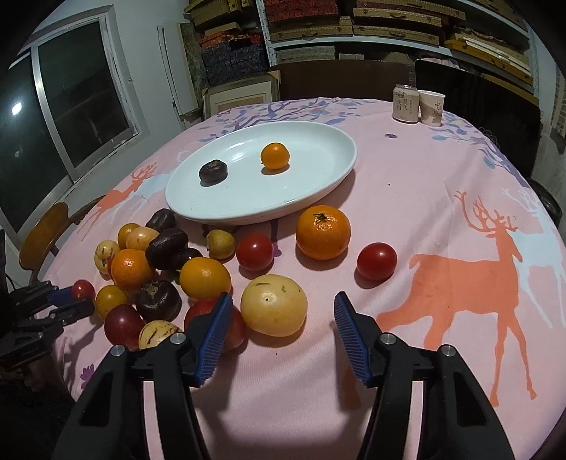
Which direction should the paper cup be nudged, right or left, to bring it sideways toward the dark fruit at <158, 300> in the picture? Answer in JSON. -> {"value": "left"}
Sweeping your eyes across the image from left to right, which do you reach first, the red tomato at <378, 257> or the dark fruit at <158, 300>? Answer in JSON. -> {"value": "the dark fruit"}
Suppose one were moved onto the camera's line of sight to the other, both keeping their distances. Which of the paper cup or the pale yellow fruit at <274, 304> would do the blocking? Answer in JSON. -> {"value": "the pale yellow fruit"}
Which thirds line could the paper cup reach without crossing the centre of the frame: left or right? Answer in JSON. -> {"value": "right"}
